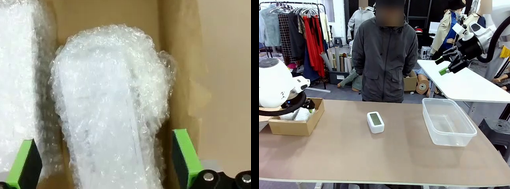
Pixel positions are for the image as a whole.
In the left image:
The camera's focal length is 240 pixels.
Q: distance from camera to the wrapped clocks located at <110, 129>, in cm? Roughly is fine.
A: 15
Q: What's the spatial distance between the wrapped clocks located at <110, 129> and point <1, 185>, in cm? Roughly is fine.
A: 8
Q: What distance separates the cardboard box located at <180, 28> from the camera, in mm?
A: 175
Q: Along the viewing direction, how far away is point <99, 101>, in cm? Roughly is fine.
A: 15
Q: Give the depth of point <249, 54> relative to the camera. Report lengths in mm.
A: 245
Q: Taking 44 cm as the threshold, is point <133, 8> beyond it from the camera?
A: nope
